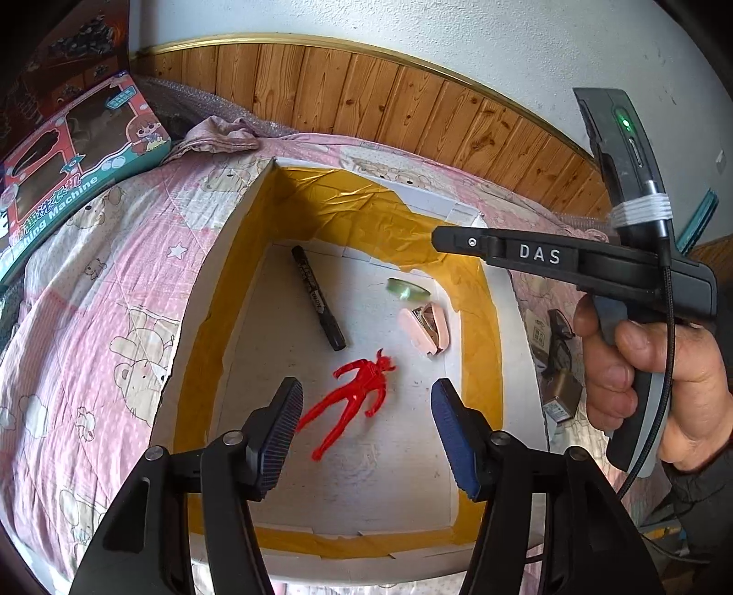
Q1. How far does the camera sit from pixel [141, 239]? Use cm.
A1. 28.0

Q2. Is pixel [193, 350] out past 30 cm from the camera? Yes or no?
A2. No.

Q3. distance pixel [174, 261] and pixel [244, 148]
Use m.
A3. 0.274

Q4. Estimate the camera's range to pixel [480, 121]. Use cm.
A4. 46.4

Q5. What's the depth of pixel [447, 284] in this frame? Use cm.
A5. 33.6

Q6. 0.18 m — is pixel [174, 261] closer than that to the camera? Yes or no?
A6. No.

